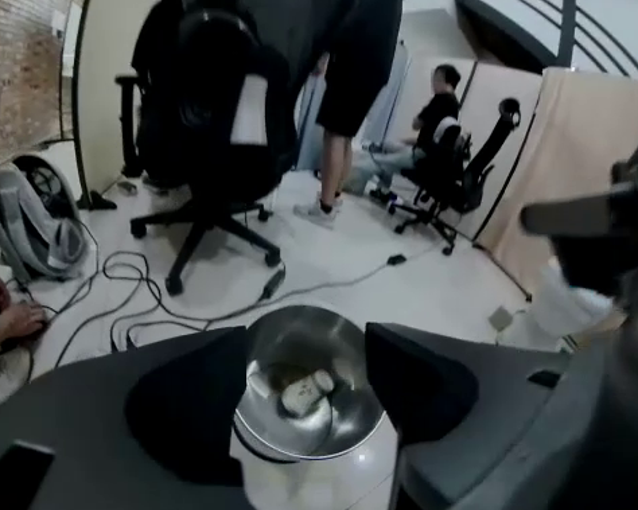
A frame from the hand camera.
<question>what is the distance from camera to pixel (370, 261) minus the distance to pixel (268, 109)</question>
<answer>Approx. 63.7 cm</answer>
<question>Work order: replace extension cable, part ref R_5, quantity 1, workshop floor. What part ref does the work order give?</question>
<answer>R_5</answer>
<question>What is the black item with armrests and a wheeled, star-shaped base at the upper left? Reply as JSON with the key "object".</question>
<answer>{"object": "office chair"}</answer>
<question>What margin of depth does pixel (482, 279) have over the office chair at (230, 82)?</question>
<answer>Approx. 90.6 cm</answer>
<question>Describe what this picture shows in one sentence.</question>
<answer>A gripper's dark jaws are on either side of a shiny metal container with a small pale object inside, in a room with office chairs, cables on a white floor and several people in the background.</answer>
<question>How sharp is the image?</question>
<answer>It is rather soft and blurry, with little fine detail.</answer>
